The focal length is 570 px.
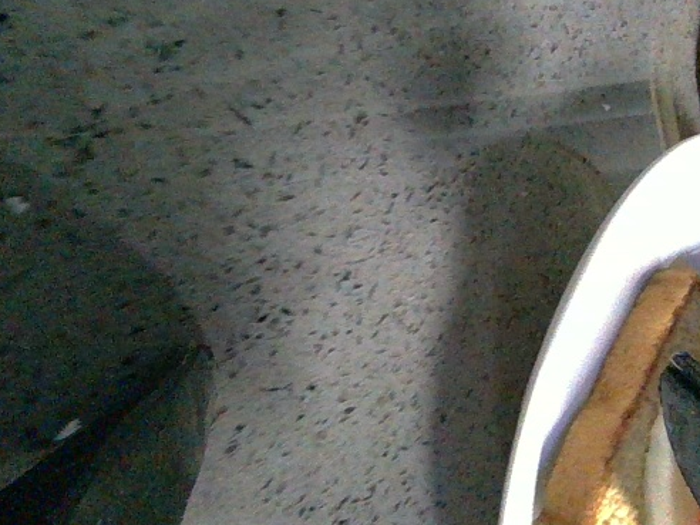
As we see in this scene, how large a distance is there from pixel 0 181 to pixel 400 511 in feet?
0.353

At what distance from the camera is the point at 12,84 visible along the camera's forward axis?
2.98 inches

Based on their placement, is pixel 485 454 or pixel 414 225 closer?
pixel 414 225

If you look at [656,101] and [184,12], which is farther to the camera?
[656,101]

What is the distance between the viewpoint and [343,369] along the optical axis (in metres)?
0.120

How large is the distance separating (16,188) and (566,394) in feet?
0.482

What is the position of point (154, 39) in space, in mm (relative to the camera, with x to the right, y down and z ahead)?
(-30, -34, 86)

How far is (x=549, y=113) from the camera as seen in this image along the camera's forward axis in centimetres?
15.6

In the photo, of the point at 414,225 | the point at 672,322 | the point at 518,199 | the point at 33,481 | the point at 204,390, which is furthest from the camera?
the point at 672,322

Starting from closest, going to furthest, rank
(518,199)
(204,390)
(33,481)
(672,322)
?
(33,481) → (204,390) → (518,199) → (672,322)

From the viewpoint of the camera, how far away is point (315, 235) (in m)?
0.110

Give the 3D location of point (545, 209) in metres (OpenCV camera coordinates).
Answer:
(0.056, -0.015, 0.158)

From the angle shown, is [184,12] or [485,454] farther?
[485,454]

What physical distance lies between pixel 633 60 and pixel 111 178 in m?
0.172

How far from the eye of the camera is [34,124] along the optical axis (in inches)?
3.08

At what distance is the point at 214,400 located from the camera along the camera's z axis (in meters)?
0.102

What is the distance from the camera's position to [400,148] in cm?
12.1

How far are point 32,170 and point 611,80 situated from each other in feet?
0.545

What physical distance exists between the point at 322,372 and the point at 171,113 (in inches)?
2.26

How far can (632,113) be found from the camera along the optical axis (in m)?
0.188

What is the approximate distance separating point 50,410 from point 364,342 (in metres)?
0.060

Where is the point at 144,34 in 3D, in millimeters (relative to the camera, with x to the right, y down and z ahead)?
(-31, -34, 85)

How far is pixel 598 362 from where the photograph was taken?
0.579 ft
